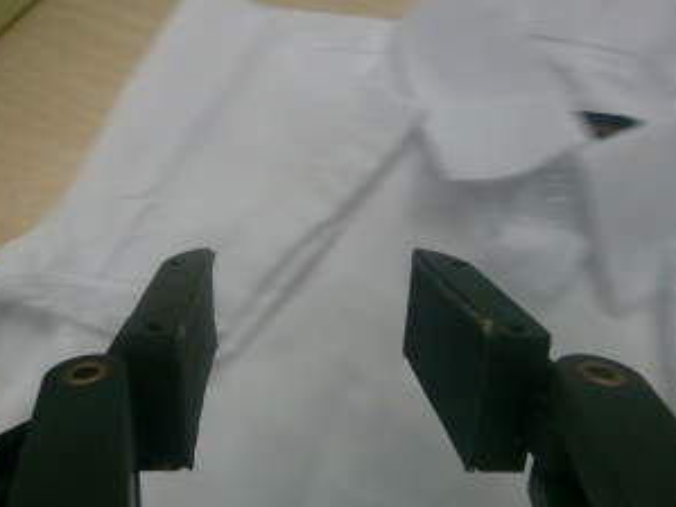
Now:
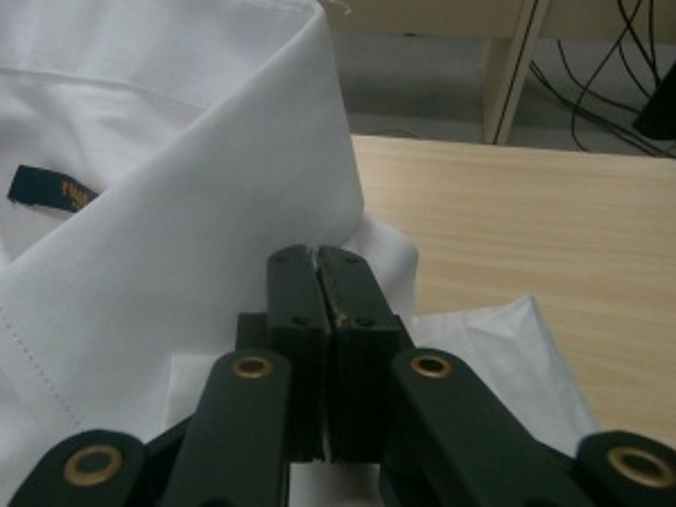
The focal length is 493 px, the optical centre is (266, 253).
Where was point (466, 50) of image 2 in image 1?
out of view
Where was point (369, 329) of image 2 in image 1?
on the gripper
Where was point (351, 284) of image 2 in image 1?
on the gripper
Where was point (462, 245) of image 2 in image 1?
out of view
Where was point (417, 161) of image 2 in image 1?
out of view
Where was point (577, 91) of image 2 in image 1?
out of view
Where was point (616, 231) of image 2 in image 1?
out of view
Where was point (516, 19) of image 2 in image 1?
out of view
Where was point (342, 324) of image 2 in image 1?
on the gripper
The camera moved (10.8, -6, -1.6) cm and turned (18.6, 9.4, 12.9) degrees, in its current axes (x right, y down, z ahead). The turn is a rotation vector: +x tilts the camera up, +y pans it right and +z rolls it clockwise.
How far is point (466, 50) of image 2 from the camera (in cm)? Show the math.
Match in image 1: out of view, so can't triangulate
Depth ≈ 202.3 cm
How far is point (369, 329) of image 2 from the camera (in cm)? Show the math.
Match in image 1: it moves with the camera, so can't triangulate
Depth ≈ 7.5 cm
